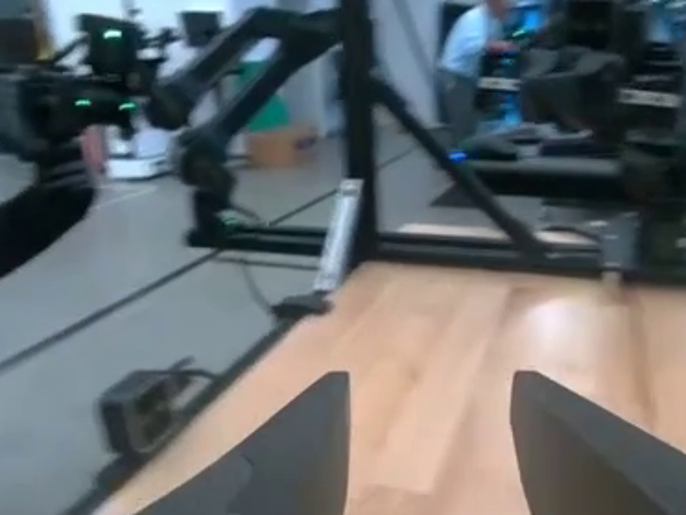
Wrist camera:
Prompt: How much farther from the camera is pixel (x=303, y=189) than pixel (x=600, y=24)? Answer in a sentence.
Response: The difference in camera distance, pixel (x=303, y=189) minus pixel (x=600, y=24), is 372.8cm.

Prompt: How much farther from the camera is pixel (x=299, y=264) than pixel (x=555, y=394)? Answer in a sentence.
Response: The difference in camera distance, pixel (x=299, y=264) minus pixel (x=555, y=394), is 72.2cm.

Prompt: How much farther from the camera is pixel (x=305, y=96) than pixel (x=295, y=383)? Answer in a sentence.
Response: The difference in camera distance, pixel (x=305, y=96) minus pixel (x=295, y=383), is 438.8cm.

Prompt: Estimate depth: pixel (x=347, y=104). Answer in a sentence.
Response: The distance from the camera to pixel (x=347, y=104) is 73.8cm.

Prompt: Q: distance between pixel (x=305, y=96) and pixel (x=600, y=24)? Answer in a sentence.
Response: A string stretched from pixel (x=305, y=96) to pixel (x=600, y=24) would measure 456.5cm.

